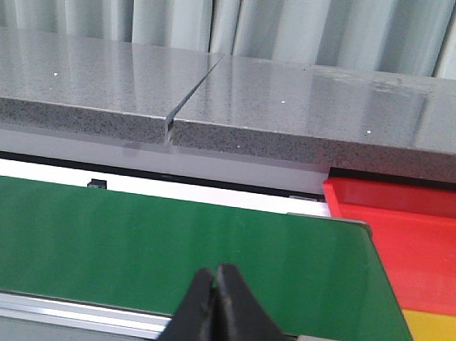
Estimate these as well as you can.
Seen from the wrist camera, the yellow tray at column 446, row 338 sits off the gripper axis vertically, at 16.3 centimeters down.
The yellow tray sits 33.5 centimeters from the camera.
To reach the yellow tray, the hand has to go right.
